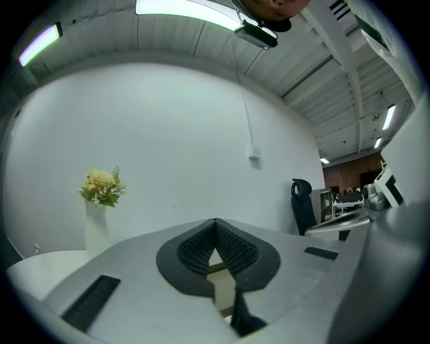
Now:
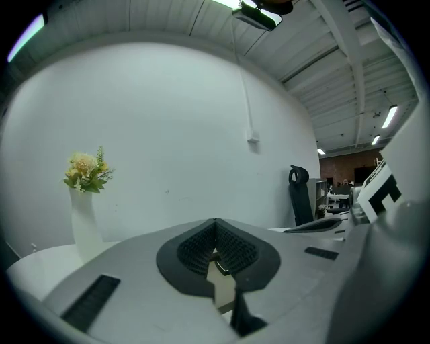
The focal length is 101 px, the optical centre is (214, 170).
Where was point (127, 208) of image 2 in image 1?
[135, 220]
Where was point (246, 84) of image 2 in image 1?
[247, 103]
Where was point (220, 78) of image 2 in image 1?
[222, 98]
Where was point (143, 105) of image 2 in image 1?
[152, 125]
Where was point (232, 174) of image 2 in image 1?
[235, 189]
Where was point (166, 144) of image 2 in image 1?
[173, 162]
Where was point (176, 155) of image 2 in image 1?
[182, 172]
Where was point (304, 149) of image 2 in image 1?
[305, 161]
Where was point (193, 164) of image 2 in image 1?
[197, 181]
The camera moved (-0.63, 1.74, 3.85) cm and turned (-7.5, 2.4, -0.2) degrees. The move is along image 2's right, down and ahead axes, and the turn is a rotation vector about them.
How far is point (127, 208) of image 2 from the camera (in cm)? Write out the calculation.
Match in image 1: (135, 220)
Lens distortion: too large to triangulate
Estimated depth ≈ 35.7 cm
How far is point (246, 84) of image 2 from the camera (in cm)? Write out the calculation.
Match in image 1: (247, 103)
Lens distortion: too large to triangulate
Estimated depth ≈ 75.0 cm
